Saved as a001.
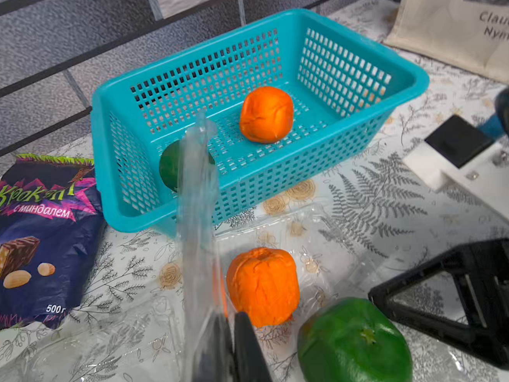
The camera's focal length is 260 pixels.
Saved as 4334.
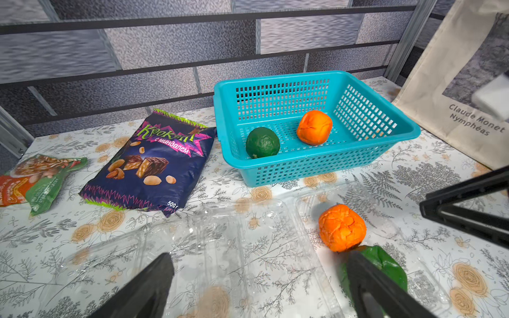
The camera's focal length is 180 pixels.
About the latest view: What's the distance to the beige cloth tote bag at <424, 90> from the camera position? About 48.2 cm.
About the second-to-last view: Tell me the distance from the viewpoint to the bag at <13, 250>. About 26.0 cm.
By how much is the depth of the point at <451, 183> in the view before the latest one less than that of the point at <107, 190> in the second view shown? 10.3 cm.
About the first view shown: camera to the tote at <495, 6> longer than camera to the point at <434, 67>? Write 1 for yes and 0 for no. 0
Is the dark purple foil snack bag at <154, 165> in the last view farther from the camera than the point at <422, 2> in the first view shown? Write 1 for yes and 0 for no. 0
